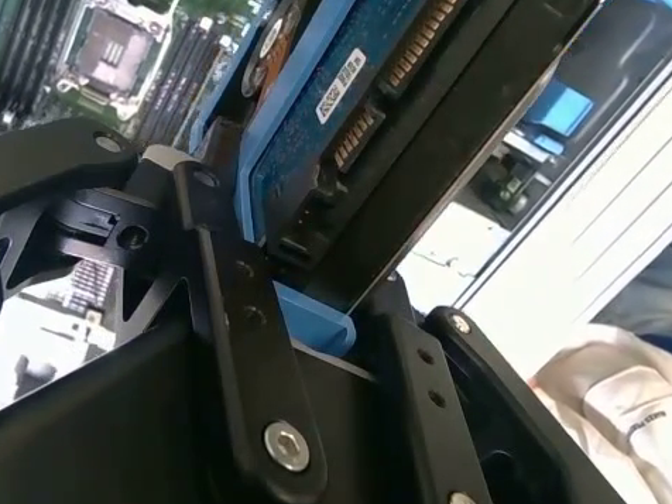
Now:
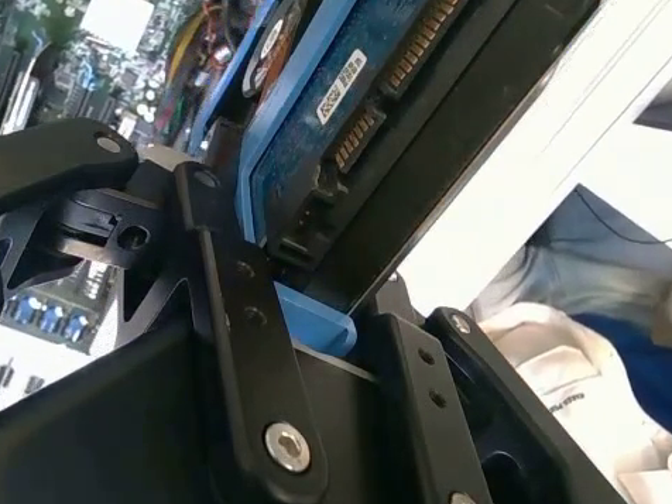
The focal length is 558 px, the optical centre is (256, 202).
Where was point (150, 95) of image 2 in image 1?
hidden
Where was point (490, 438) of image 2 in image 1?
on the gripper
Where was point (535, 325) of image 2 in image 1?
[603, 345]
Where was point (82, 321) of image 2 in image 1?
hidden
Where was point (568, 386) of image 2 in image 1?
[647, 404]
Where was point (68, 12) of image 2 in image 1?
hidden
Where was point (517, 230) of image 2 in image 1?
[627, 266]
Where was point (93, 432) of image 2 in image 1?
on the gripper
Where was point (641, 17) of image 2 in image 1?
out of view
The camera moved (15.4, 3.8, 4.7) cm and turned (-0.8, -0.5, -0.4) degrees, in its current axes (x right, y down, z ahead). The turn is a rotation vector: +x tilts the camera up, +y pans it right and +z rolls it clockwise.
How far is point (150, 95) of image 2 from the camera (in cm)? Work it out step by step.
In image 1: hidden, so can't triangulate
Depth ≈ 46.5 cm
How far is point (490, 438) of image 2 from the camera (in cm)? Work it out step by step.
In image 1: it moves with the camera, so can't triangulate
Depth ≈ 9.9 cm
